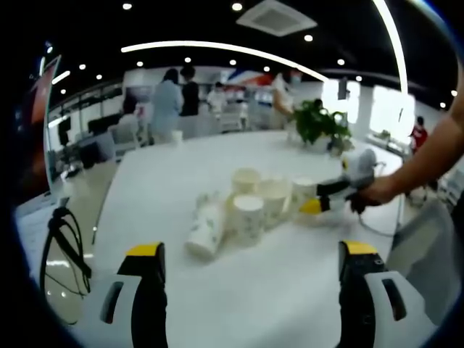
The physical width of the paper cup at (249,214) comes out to 54 millimeters.
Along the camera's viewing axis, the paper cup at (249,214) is 246 millimeters out.
